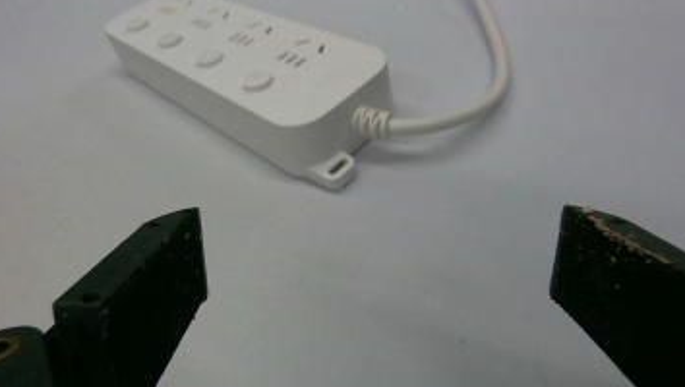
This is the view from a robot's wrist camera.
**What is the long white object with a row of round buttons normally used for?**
It is used to power several electrical devices from one wall outlet.

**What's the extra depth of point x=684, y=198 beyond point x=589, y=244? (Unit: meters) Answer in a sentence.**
It's 0.079 m farther away.

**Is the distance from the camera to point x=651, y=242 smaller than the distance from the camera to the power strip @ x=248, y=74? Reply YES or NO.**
YES

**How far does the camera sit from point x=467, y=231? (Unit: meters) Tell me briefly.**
Maybe 0.168 m.

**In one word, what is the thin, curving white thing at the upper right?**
Cable

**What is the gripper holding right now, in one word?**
Nothing

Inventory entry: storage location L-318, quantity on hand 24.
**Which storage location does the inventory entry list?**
Location L-318

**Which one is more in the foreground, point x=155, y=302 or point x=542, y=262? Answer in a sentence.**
Point x=155, y=302 is the nearer one.

